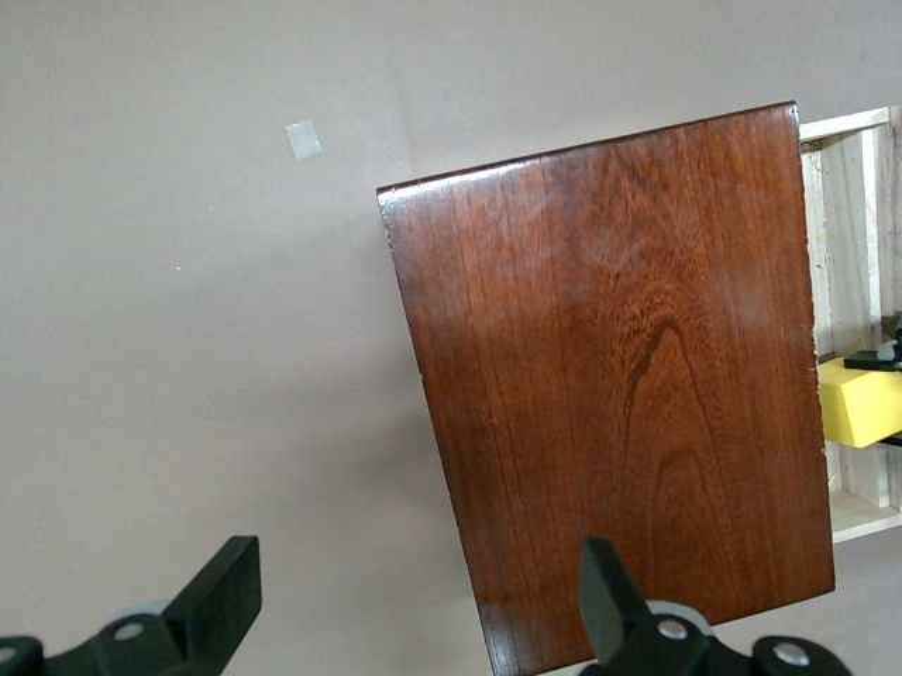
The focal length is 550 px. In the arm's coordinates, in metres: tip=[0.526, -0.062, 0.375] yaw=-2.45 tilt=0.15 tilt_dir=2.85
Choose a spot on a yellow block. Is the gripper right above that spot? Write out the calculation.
Yellow block: pixel (860, 400)
Spot straight below the gripper: (412, 326)
Offset right in the picture ≈ 0.319 m
Offset up in the picture ≈ -0.034 m
Picture right, in the arm's axes = (cos(yaw), sin(yaw)) = (cos(-2.45), sin(-2.45)) = (-0.770, -0.638)
Picture up, in the arm's axes = (-sin(yaw), cos(yaw)) = (0.638, -0.770)
Move = offset right × picture right + offset up × picture up = 0.319 × (-0.770, -0.638) + (-0.034) × (0.638, -0.770) = (-0.267, -0.177) m
New position = tip + move = (0.526, -0.062) + (-0.267, -0.177) = (0.259, -0.239) m
Length of the move = √((-0.267)² + (-0.177)²) = 0.320 m
Lined up (within 0.02 m)? 0.320 ≥ 0.02, so no
